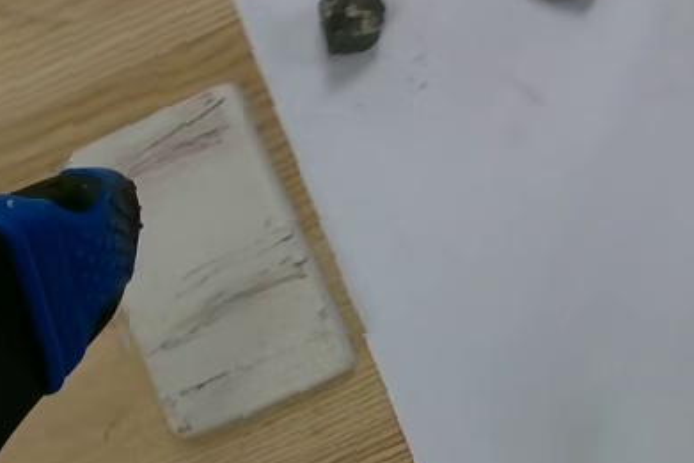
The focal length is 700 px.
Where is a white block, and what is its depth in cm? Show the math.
Position in the image: (235, 263)
Edges: (145, 118), (269, 404)
Size in pixels = √((269 − 145)² + (404 − 118)²) = 312 px
Physical size ≈ 10.0 cm
Depth = focal length × physical size ÷ size in pixels = 700 × 10.0 ÷ 312 = 22.4 cm
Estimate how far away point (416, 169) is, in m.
0.231
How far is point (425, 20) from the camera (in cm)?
23.5
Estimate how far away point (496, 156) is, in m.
0.230
